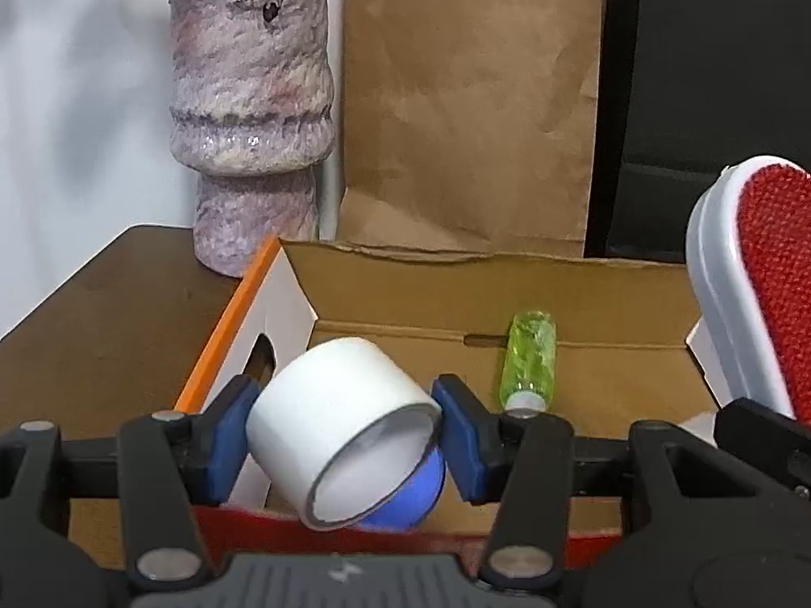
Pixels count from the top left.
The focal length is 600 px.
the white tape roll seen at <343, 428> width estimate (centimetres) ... 4.0
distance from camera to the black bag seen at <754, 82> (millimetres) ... 351
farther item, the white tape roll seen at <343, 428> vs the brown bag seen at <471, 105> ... brown bag
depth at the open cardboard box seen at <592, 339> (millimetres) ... 402
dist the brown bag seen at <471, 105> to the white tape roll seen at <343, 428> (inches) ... 14.3
